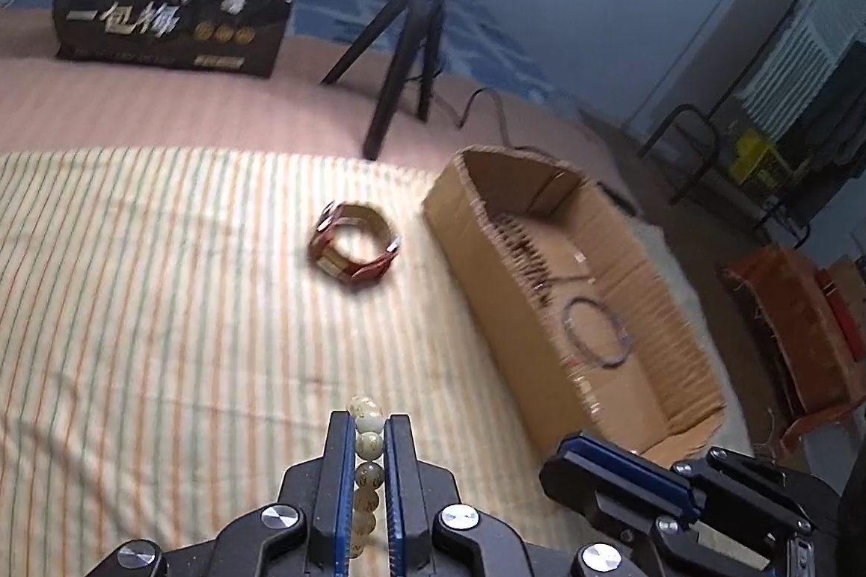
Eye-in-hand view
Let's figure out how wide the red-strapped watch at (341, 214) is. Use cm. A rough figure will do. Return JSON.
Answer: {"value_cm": 5}
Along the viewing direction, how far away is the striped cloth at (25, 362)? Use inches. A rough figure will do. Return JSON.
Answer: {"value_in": 7}
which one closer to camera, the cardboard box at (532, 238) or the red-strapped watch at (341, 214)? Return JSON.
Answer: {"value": "red-strapped watch"}
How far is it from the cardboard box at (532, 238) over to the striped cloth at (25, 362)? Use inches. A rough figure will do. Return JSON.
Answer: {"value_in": 15}
